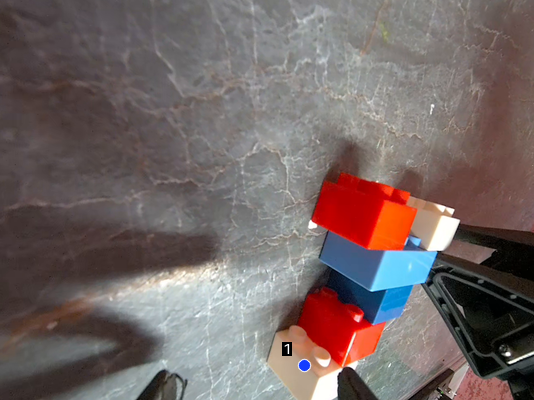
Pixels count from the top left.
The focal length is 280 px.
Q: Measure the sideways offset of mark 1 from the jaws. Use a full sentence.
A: The left-right offset of mark 1 with respect to the end effector is 2.3 centimeters right.
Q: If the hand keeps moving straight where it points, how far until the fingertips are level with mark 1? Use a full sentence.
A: The forward offset of mark 1 from the gripper's fingertips along the gripper's pointing direction is 2.7 centimeters.
